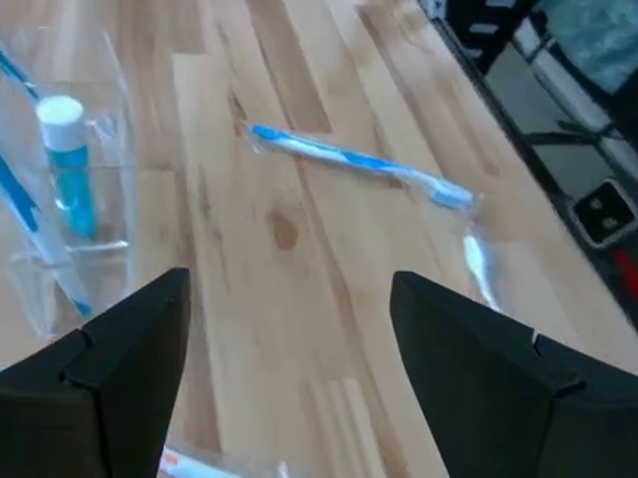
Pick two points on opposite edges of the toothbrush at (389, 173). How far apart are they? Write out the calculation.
Actual size ≈ 18.8 cm
Opposite edges: (255, 125), (474, 203)
Size in the image = √((474 - 255)² + (203 - 125)²) = 232 px
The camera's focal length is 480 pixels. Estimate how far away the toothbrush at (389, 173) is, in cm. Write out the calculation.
Depth = focal length × actual size / size in the image = 480 × 18.8 / 232 = 38.9 cm
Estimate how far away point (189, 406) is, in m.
0.263
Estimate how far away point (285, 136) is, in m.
0.395
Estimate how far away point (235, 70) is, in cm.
44.9
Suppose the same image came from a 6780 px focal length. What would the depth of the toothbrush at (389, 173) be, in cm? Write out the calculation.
Depth = focal length × actual size / size in the image = 6780 × 18.8 / 232 = 549.4 cm
